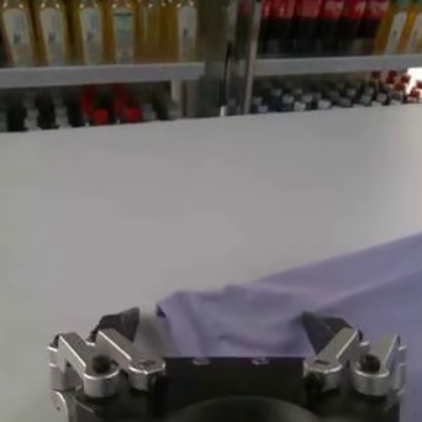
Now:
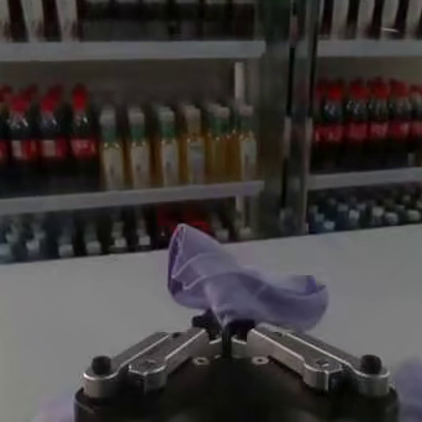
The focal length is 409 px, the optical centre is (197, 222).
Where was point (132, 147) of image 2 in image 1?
[41, 8]
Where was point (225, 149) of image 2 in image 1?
[159, 20]
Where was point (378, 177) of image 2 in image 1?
[327, 64]
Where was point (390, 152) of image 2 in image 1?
[342, 36]
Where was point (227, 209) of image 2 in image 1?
[161, 97]
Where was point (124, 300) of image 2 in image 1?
[25, 192]
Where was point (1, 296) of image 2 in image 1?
out of view
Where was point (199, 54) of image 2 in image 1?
out of view
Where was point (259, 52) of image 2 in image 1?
out of view
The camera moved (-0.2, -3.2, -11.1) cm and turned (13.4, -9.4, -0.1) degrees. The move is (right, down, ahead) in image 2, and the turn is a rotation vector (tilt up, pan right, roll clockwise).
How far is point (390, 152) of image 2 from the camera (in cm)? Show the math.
In image 1: (342, 36)
Lens distortion: small
Corrected for the turn = (342, 36) rotated by (-13.4, 9.4, 0.1) degrees = (409, 134)
Disparity in x = 409 − 390 = 19 px
Pixels from centre = 409 − 197 = 212 px
Depth = (focal length × move right − pixels from centre × move ahead) ÷ disparity = (409 × (-0.2) − 212 × (-11.1)) ÷ 19 = (-81.8 − (-2353.2)) ÷ 19 = 2271.4 ÷ 19 = 119.5 cm
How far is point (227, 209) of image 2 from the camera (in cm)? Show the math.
In image 1: (161, 97)
Lens distortion: small
Corrected for the turn = (161, 97) rotated by (-13.4, 9.4, 0.1) degrees = (229, 197)
Disparity in y = 197 − 209 = -12 px
Pixels from centre = 197 − 222 = -25 px
Depth = (focal length × move down − pixels from centre × move ahead) ÷ disparity = (409 × (-3.2) − (-25) × (-11.1)) ÷ (-12) = (-1308.8 − 277.5) ÷ (-12) = -1586.3 ÷ (-12) = 132.2 cm
